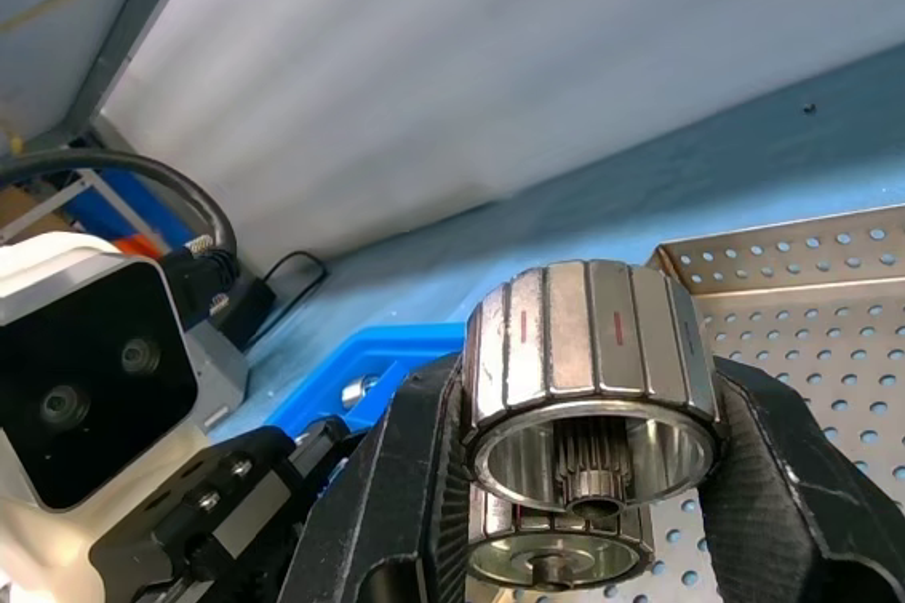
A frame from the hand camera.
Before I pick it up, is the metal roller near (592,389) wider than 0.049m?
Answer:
No
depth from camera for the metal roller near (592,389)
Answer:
0.071m from the camera.
